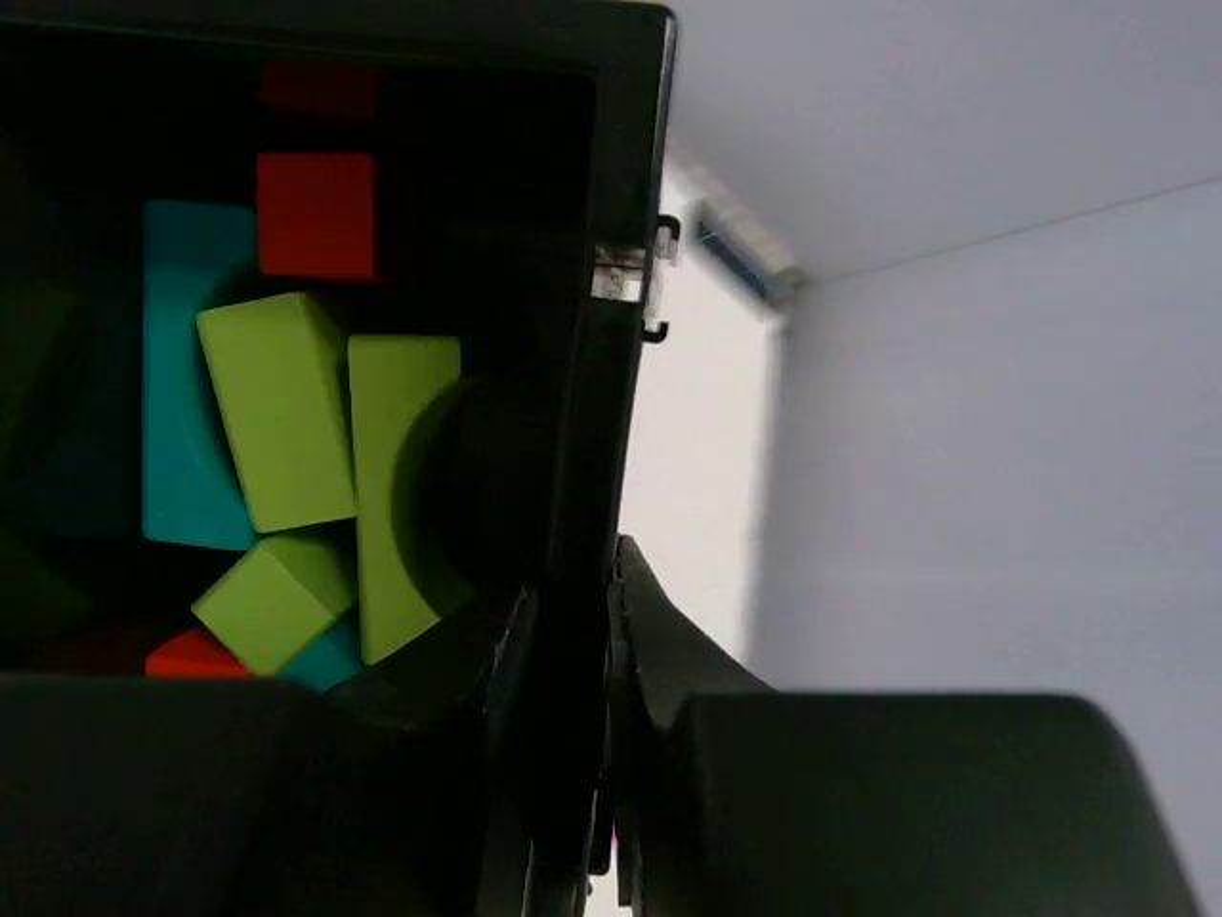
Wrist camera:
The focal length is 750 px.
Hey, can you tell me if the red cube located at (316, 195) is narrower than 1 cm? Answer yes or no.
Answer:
No.
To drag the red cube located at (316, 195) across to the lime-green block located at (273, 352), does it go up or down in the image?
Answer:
down
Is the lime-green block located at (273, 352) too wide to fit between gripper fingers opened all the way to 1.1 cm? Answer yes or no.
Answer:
Yes.
